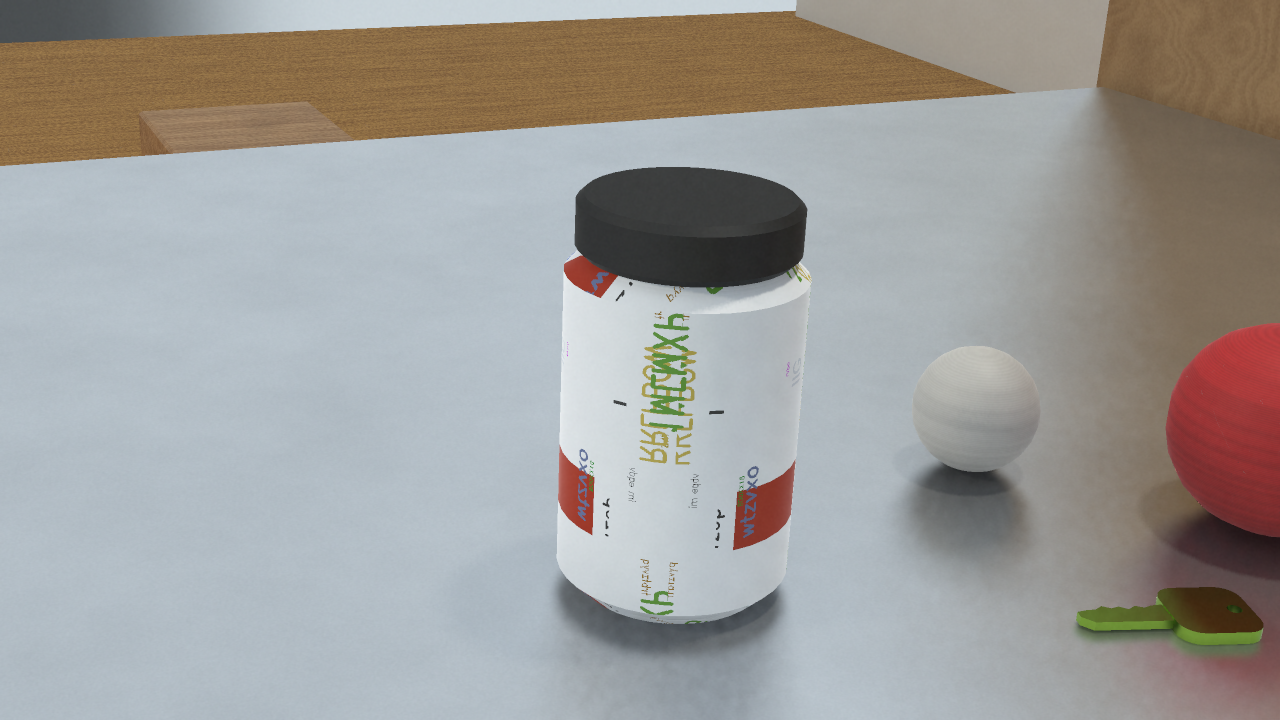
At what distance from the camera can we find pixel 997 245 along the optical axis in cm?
72.8

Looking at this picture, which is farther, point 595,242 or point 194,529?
point 194,529

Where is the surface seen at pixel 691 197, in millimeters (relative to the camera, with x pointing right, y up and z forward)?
(13, 40, 388)

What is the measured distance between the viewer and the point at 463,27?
487.4 centimetres

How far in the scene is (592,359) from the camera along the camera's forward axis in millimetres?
384

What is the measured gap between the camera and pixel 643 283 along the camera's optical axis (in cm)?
37.3

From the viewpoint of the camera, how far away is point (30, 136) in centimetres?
342.4

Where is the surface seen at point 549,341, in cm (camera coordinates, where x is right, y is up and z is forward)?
(-3.4, 0.7, 59.1)

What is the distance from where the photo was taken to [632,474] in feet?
1.269

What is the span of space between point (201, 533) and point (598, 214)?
6.12 inches

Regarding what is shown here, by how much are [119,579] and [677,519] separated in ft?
0.495

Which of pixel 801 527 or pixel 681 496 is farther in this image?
pixel 801 527

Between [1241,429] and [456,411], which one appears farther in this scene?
[456,411]

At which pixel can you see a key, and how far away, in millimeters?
(1185, 616), 414 millimeters

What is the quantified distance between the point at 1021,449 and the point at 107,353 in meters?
0.319

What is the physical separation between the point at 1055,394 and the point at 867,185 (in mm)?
276

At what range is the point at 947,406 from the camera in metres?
0.480

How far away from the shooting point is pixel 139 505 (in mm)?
455
